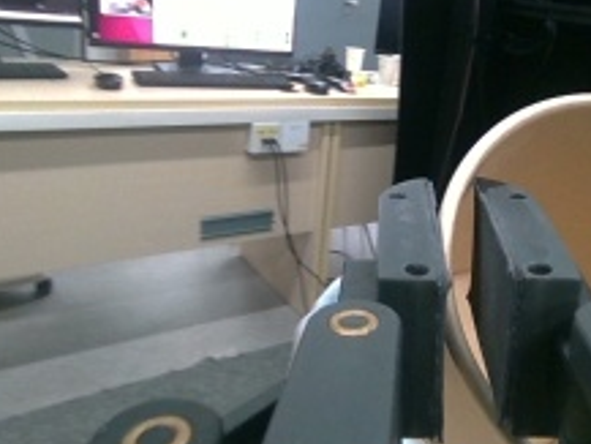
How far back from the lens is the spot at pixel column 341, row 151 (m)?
roughly 1.75 meters
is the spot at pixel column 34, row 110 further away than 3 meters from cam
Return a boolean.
false
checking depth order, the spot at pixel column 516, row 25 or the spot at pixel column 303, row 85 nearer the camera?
the spot at pixel column 516, row 25
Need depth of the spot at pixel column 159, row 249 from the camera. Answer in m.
roughly 1.62 meters
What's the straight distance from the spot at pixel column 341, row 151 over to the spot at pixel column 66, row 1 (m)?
roughly 0.84 meters
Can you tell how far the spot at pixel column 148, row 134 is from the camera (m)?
roughly 1.49 meters
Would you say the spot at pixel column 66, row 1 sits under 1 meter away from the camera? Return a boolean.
false
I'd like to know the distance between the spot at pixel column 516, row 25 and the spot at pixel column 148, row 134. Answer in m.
roughly 0.95 meters
